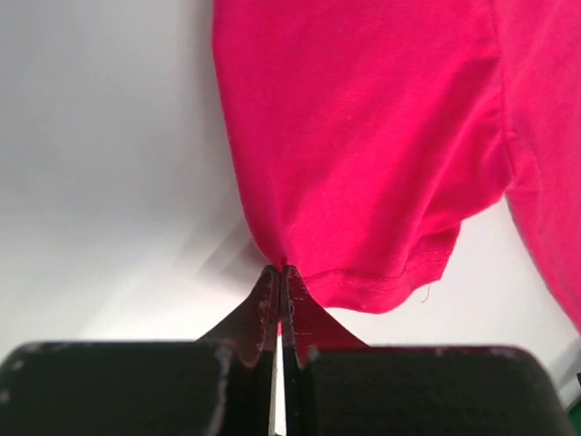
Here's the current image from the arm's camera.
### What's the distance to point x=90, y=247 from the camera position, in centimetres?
about 13.9 cm

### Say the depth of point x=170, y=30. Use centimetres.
about 11.9 cm

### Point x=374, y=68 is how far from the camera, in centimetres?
about 15.3 cm

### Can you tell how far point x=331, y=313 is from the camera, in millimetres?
about 214 mm

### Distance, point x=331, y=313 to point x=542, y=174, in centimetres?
about 14.7 cm

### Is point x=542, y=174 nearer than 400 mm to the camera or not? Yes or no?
yes

